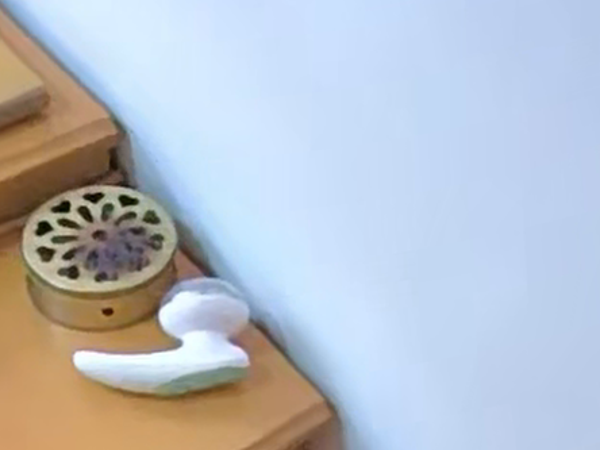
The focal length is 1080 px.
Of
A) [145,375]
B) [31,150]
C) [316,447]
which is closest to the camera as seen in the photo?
[145,375]

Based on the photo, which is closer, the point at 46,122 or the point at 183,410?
the point at 183,410

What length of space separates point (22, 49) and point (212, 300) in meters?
0.413

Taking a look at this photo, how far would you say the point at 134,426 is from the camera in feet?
3.124

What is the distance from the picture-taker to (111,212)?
105.1 cm

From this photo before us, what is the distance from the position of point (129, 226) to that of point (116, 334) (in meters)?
0.106

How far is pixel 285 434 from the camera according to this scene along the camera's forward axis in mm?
951

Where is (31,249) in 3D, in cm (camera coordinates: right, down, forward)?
(-25.0, 2.3, 101.8)

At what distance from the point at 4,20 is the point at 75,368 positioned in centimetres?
44.0

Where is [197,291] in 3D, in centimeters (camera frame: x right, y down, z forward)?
(-9.2, 5.9, 97.5)

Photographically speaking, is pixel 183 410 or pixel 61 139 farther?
pixel 61 139

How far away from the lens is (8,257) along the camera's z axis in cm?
108.1

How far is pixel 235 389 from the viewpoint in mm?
976

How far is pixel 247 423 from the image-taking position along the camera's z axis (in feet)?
3.136

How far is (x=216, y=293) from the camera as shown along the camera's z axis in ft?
3.214

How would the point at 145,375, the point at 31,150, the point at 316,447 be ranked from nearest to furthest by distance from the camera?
the point at 145,375
the point at 31,150
the point at 316,447

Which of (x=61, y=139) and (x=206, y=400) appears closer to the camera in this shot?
(x=206, y=400)

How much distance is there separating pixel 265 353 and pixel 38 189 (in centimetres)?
28.2

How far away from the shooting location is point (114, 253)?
1.027 metres

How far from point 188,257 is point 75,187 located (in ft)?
0.437

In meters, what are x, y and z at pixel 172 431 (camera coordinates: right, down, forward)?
(-0.110, 0.179, 0.943)

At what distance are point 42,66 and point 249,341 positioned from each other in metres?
0.417

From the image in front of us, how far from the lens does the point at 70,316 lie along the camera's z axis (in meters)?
1.013
